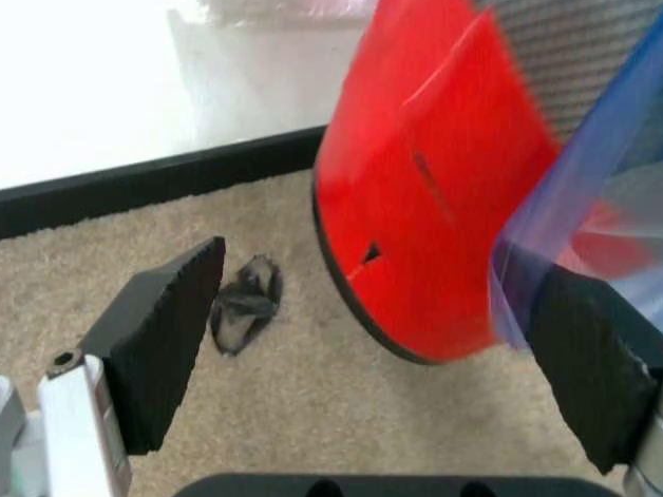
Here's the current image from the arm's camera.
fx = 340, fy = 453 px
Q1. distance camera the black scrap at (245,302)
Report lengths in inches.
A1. Maybe 15 inches.

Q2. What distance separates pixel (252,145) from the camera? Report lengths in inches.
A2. I'd estimate 17 inches.

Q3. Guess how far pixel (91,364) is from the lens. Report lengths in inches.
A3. Its depth is about 3 inches.

